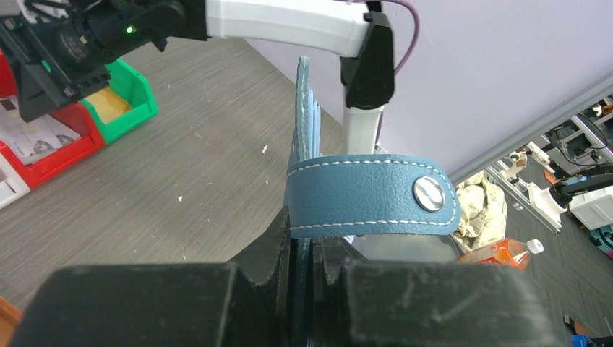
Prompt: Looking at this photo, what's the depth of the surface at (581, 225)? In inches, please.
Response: Approximately 160.6 inches.

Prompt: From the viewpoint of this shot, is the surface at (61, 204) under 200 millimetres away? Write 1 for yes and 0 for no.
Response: 0

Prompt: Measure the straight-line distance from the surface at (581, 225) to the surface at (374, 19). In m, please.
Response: About 5.230 metres apart.

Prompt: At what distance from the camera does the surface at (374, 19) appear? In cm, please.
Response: 34.0 centimetres, roughly.

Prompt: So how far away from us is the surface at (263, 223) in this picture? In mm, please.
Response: Estimated at 616 millimetres.

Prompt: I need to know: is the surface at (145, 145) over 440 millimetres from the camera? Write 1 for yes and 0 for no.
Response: 1

